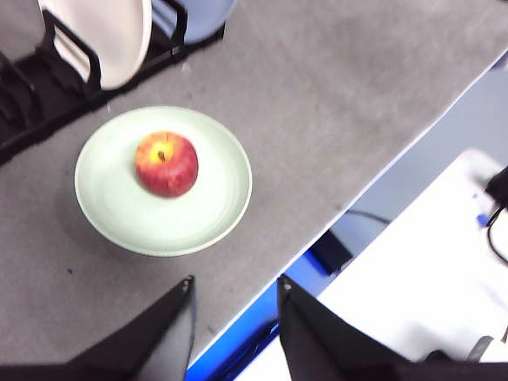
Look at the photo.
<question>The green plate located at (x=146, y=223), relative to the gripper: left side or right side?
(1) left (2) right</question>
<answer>(1)</answer>
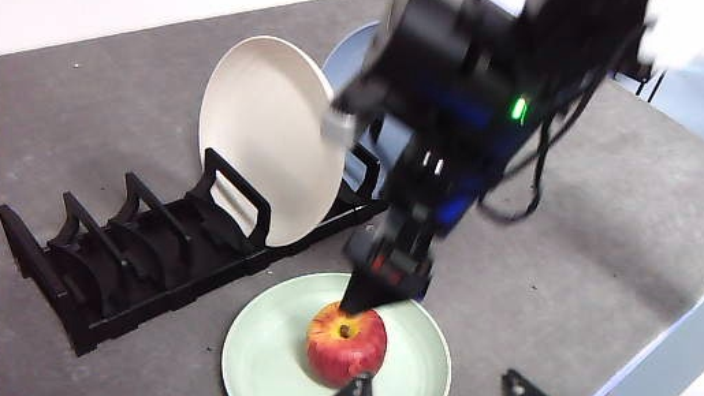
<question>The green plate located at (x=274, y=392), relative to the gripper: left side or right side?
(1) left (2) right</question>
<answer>(1)</answer>
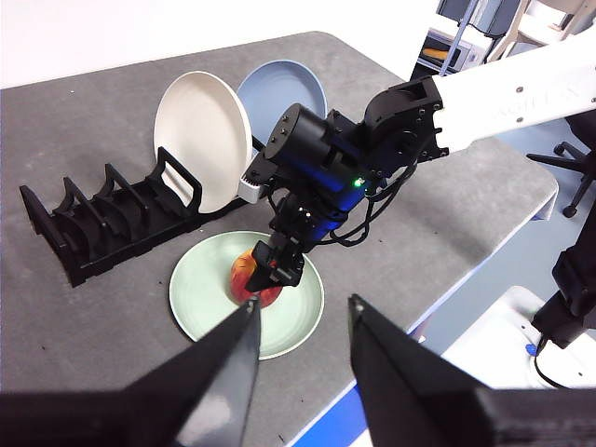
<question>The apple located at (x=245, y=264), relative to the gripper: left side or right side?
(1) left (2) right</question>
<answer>(1)</answer>
